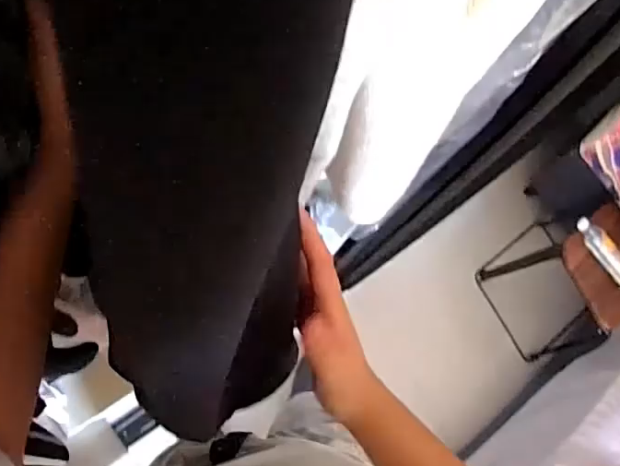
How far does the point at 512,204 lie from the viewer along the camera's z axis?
5.785 feet

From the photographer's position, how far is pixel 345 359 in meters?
0.408

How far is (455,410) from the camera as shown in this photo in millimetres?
1567

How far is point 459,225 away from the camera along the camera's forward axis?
5.631ft

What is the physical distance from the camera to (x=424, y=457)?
1.411 ft

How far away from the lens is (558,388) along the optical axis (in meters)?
1.318

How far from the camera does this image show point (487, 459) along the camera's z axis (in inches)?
50.43

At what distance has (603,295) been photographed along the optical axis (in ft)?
4.257

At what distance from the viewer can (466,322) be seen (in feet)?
5.392
